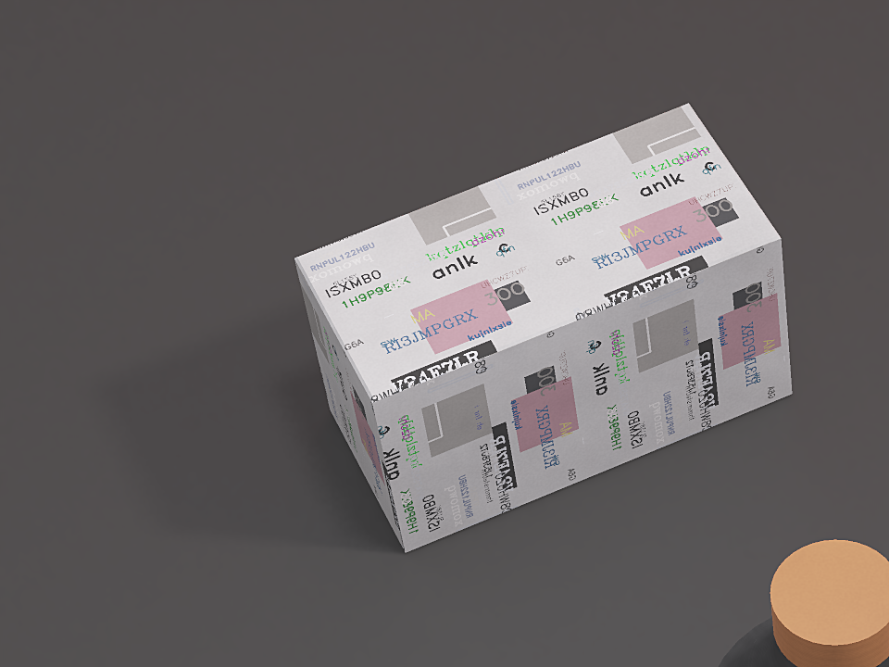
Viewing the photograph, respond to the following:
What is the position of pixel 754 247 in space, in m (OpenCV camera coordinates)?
(0.089, -0.025, 0.973)

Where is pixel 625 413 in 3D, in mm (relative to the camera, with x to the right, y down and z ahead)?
(54, 24, 1002)

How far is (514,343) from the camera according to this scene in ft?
3.15

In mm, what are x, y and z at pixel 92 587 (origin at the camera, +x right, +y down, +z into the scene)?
(-106, 77, 1014)

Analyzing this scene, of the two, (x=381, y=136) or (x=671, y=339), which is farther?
(x=381, y=136)

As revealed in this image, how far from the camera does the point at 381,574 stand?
1.00m

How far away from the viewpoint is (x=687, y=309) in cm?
98.0

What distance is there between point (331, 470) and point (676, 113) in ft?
0.50

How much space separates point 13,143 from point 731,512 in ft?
0.96

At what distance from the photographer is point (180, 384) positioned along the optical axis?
1062 mm

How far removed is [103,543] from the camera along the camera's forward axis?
102.4cm

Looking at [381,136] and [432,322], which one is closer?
[432,322]

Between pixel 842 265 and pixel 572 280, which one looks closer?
pixel 572 280

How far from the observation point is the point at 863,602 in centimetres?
77.6

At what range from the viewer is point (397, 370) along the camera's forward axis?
95.9 cm

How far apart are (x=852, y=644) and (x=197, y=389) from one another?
34.1cm

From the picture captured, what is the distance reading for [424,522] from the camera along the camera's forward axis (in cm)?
100.0

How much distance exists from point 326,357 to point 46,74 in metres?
0.21

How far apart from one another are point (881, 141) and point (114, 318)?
0.26 m

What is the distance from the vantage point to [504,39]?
3.754 feet

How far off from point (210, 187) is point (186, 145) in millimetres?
22
